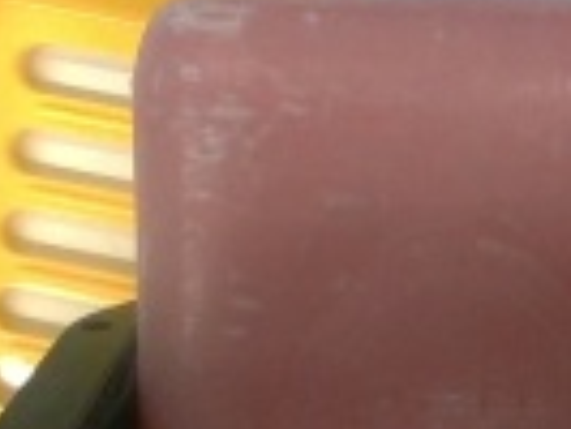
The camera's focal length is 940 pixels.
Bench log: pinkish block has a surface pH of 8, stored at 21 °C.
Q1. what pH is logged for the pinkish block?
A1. The logged surface pH is 8.

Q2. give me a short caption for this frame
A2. Blurry close-up of a scuffed pinkish block in front of a yellow slotted surface.

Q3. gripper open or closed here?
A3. Can't tell, only one dark piece shows at the lower left and it may or may not be a gripper finger.

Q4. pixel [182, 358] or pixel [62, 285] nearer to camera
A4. pixel [182, 358]

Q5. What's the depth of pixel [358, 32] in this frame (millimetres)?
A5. 66

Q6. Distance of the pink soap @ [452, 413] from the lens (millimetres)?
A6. 66

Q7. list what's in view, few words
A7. pinkish rounded block, yellow slotted surface, dark angular piece

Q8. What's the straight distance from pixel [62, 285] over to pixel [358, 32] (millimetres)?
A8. 150

